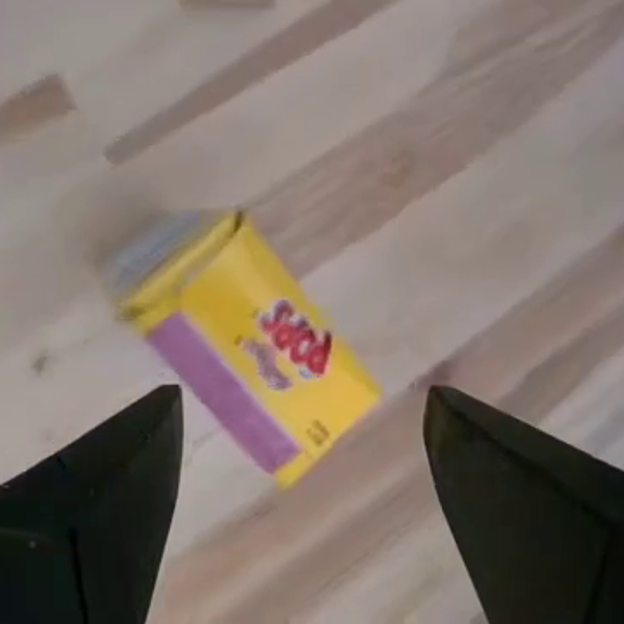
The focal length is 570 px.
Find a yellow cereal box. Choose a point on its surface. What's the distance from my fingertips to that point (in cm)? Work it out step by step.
Where the fingertips would meet: pixel (305, 411), depth ≈ 10.9 cm
Yellow cereal box: pixel (219, 309), depth ≈ 14.0 cm
Forward = object depth − fingertip depth = 14.0 − 10.9 = 3.1 cm
Right of the fingertips ≈ -1.8 cm
Down from the fingertips ≈ -2.0 cm
Total distance = √(forward² + right² + down²) = √(3.1² + (-1.8)² + (-2.0)²) = 4.1 cm
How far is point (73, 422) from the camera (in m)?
0.256
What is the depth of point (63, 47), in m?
0.227
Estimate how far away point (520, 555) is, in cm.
7.5
